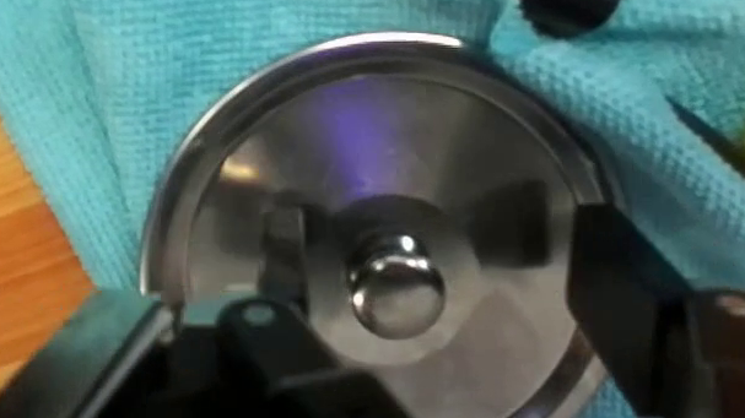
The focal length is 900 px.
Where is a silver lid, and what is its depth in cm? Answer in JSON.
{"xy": [481, 390], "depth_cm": 18.9}
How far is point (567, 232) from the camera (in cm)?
17.9
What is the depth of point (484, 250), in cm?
18.0
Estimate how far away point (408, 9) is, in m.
0.170
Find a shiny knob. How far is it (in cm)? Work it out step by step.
Pixel: (399, 292)
Edges: (369, 253), (421, 331)
Apparent span = sqrt((421 - 369)^2 + (331 - 253)^2) = 94 px
Real span: about 1.9 cm
Depth = focal length * real span / apparent span = 900 * 1.9 / 94 = 18.2 cm
